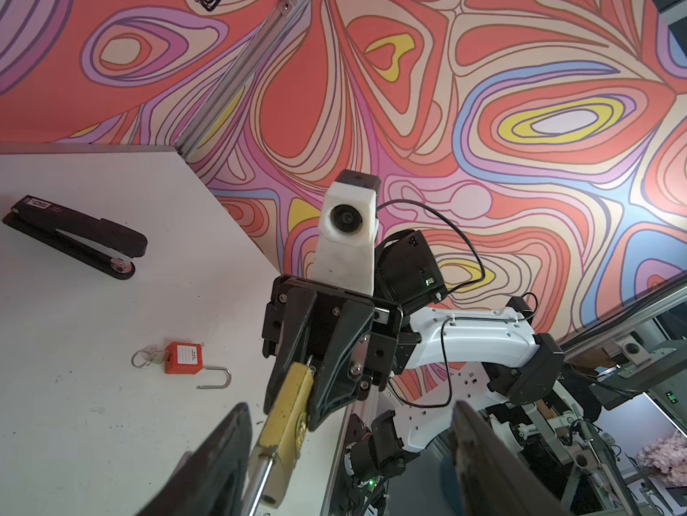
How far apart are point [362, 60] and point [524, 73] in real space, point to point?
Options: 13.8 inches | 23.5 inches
13.8 inches
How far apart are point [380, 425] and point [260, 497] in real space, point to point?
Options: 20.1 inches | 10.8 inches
20.1 inches
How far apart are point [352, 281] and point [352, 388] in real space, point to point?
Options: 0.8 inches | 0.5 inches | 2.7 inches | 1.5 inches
2.7 inches
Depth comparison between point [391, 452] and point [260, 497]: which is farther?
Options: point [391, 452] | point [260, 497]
point [391, 452]
